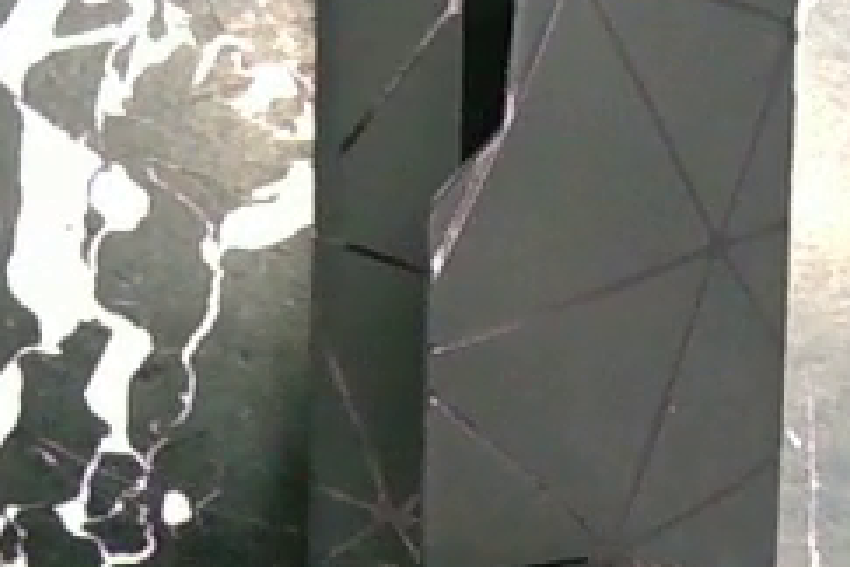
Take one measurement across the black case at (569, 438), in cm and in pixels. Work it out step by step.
Physical size ≈ 5.9 cm
Endpoints: (314, 429), (779, 446)
Apparent size = sqrt((779 - 314)^2 + (446 - 429)^2) = 465 px
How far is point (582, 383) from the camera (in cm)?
16.4
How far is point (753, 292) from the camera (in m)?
0.175
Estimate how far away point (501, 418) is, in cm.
15.9
